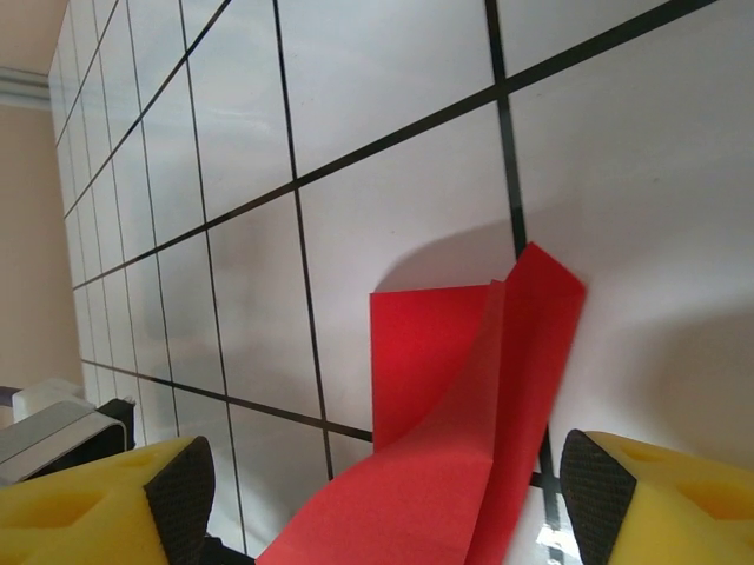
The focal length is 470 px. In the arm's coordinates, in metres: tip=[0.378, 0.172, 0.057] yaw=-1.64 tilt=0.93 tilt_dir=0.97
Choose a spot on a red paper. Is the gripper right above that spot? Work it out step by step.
Red paper: at (430, 389)
Where the gripper would land: (486, 421)
Offset right in the image ≈ -0.029 m
Offset up in the image ≈ 0.001 m
Image right, in the arm's axes = (cos(yaw), sin(yaw)) = (cos(-1.64), sin(-1.64)) = (-0.069, -0.998)
Image up, in the arm's axes = (-sin(yaw), cos(yaw)) = (0.998, -0.069)
Move = offset right × image right + offset up × image up = -0.029 × (-0.069, -0.998) + 0.001 × (0.998, -0.069) = (0.003, 0.029) m
Goal = tip + move = (0.378, 0.172) + (0.003, 0.029) = (0.381, 0.201) m
Distance to move = √(0.003² + 0.029²) = 0.029 m
Lined up (within 0.02 m)? 0.029 ≥ 0.02, so no
